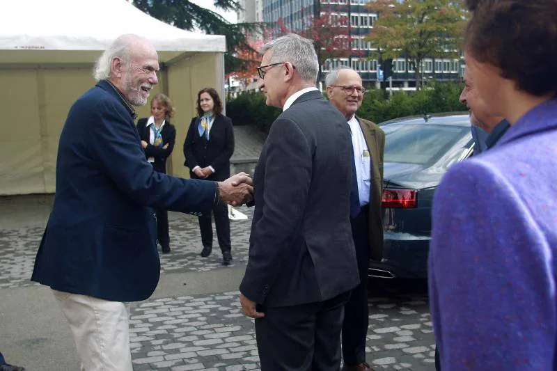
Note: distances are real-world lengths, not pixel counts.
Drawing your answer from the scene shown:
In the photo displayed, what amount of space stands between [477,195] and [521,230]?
80 mm

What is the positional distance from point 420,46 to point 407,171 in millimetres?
33369

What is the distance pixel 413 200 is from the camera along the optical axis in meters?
5.80

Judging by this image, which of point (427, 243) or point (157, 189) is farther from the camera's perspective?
point (427, 243)

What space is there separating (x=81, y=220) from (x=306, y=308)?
1012 mm

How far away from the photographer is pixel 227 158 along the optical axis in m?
8.27

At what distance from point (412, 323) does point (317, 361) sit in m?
2.62

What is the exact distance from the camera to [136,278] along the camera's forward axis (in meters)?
3.07

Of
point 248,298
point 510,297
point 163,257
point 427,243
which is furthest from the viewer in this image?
point 163,257

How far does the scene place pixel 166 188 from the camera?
123 inches

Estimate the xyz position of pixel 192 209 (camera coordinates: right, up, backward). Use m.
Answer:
(-0.40, -0.11, -3.29)

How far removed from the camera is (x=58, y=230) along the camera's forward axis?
3.00 m

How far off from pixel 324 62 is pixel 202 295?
3254 centimetres

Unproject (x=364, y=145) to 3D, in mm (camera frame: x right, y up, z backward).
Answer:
(556, 256, -4523)

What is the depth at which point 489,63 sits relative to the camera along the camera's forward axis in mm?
1199

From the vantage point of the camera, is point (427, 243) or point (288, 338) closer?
point (288, 338)

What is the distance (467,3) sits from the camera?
4.18ft

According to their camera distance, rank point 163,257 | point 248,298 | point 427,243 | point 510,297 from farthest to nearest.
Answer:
point 163,257 > point 427,243 > point 248,298 > point 510,297

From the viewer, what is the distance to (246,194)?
140 inches

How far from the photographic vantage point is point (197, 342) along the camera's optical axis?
5164 millimetres

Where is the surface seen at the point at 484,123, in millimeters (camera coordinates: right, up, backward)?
(729, 219, -2473)

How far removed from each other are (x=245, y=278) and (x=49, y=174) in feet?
40.5

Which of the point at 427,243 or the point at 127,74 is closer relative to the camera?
the point at 127,74
